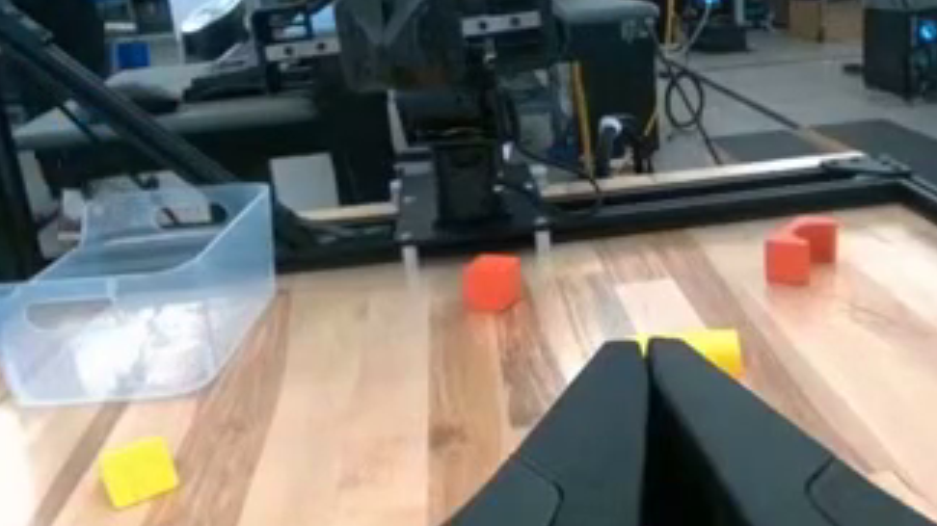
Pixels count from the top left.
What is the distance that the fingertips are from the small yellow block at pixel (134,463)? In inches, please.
17.0 inches away.
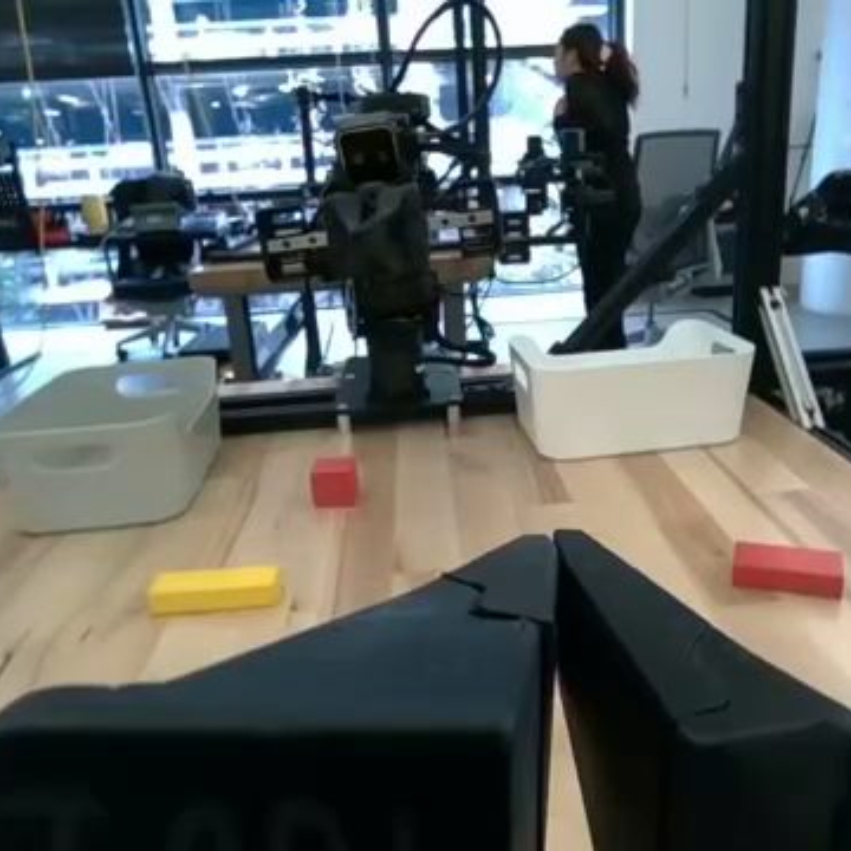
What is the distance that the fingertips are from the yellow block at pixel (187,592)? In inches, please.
15.5 inches away.
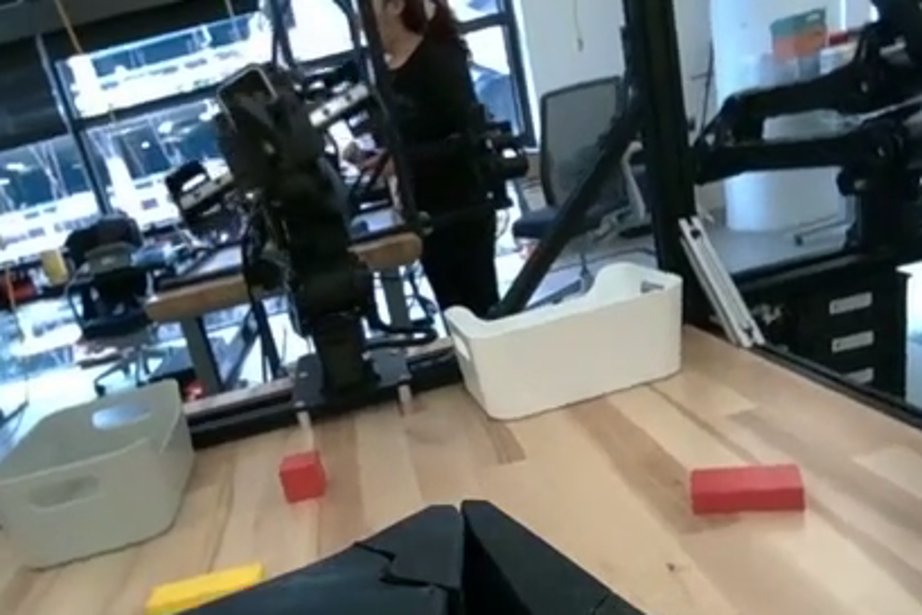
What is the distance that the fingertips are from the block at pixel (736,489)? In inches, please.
14.7 inches away.
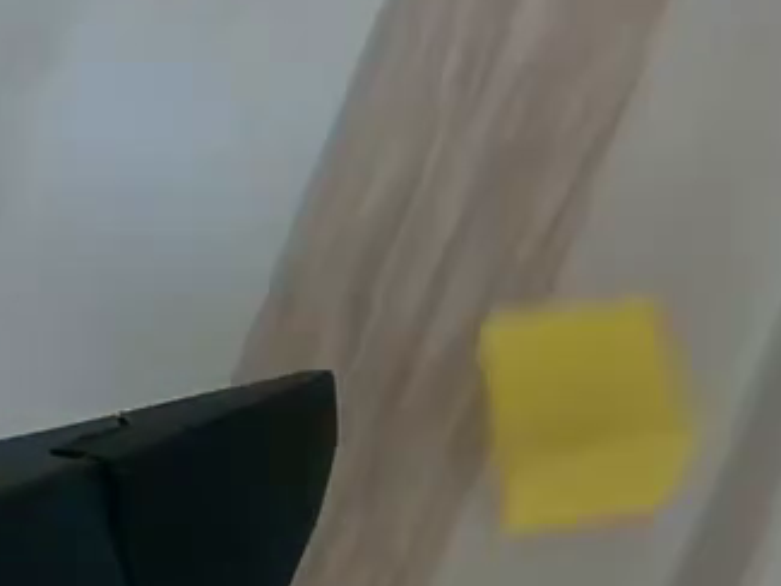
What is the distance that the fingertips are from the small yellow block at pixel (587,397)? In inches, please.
1.2 inches away.
